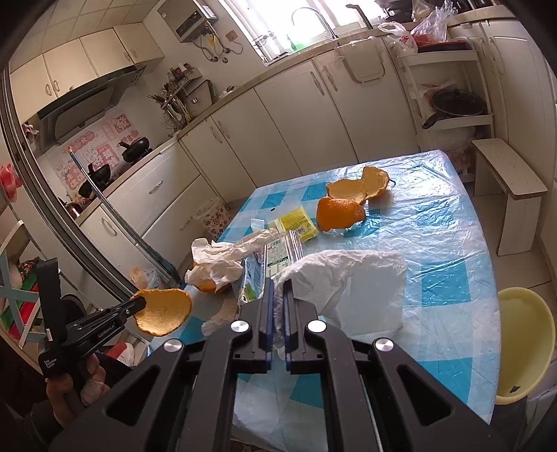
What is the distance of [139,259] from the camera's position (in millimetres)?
1062

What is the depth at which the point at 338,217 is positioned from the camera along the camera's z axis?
31.0 centimetres

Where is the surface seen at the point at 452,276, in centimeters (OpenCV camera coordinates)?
(18.1, 4.6, 16.5)

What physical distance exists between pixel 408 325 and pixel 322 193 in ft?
1.003

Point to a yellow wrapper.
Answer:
(296, 222)

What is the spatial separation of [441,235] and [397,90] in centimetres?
92.0

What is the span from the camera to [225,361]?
0.062 metres

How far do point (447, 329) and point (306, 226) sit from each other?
258 millimetres

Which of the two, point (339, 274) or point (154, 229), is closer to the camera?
point (339, 274)

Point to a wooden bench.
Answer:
(508, 180)

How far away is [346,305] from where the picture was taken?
0.139m

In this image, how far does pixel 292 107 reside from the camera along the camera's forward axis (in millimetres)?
999

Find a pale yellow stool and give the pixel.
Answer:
(522, 340)

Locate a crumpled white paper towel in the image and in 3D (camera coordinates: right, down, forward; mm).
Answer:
(348, 288), at (47, 38, 135)

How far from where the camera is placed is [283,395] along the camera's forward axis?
16.7cm

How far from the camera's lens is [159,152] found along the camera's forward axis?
1.246m

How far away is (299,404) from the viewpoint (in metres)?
0.152

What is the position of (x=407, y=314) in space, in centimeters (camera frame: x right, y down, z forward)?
(12.5, 8.0, 17.1)

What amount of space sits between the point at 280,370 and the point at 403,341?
127 millimetres

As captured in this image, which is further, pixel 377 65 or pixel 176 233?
pixel 176 233

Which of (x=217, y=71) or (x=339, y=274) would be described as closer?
(x=339, y=274)
